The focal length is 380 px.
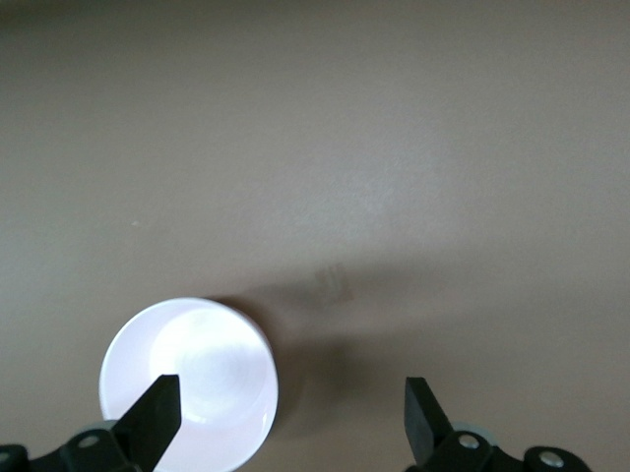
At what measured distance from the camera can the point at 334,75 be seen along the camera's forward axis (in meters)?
0.282

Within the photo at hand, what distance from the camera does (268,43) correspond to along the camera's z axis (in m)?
0.285

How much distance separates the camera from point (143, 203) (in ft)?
0.961

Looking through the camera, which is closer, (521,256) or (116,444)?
(116,444)

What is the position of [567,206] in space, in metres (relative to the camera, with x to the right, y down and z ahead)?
(0.178, -0.024, 0.270)

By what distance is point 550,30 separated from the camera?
27.0cm

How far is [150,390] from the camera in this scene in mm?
133

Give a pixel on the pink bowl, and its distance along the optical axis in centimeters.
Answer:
[189,381], 29.1 centimeters

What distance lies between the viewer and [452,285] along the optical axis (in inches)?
10.89

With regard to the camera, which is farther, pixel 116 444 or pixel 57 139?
pixel 57 139

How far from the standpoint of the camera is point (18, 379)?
0.302 metres

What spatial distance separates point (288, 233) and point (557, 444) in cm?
24.7

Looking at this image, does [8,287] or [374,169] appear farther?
[8,287]

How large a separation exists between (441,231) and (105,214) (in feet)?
0.840

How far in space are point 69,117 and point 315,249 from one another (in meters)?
0.220

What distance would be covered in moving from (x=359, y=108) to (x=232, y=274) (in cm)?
15.6

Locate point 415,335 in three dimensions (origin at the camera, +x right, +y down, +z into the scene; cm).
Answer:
(7.2, 7.0, 27.9)

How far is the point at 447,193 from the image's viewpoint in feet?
0.906
